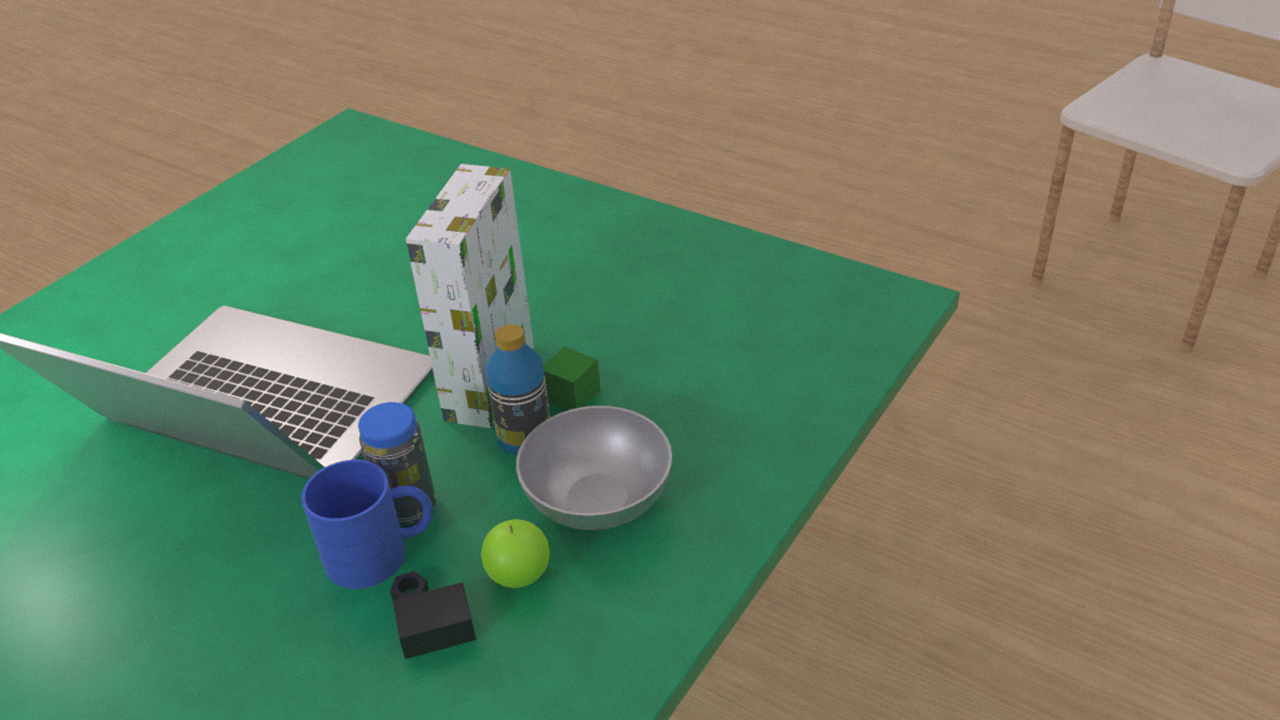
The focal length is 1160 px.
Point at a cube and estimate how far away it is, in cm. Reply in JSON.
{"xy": [571, 379], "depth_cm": 132.6}
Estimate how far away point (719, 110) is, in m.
3.605
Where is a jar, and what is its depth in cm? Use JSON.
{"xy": [397, 454], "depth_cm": 115.8}
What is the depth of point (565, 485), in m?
1.256
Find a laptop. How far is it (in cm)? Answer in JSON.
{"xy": [254, 369], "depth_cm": 142.5}
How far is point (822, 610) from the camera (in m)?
2.103
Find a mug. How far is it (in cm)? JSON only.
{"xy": [366, 534], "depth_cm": 112.3}
